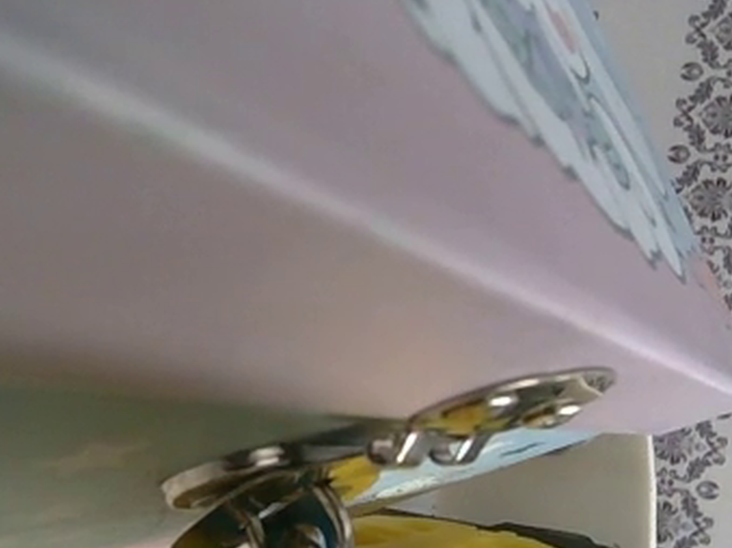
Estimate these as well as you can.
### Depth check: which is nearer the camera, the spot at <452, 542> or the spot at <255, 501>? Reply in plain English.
Between the spot at <452, 542> and the spot at <255, 501>, the one more in the foreground is the spot at <255, 501>.

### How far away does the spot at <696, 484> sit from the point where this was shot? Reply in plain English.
The depth at the spot at <696, 484> is 0.633 metres.

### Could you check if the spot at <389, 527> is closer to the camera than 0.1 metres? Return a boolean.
false

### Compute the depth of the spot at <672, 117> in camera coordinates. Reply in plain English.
The camera is separated from the spot at <672, 117> by 0.641 metres.

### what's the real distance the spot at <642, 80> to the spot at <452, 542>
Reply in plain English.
Taking depth into account, the spot at <642, 80> and the spot at <452, 542> are 0.560 metres apart.

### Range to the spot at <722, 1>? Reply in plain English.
The distance from the camera to the spot at <722, 1> is 0.635 metres.

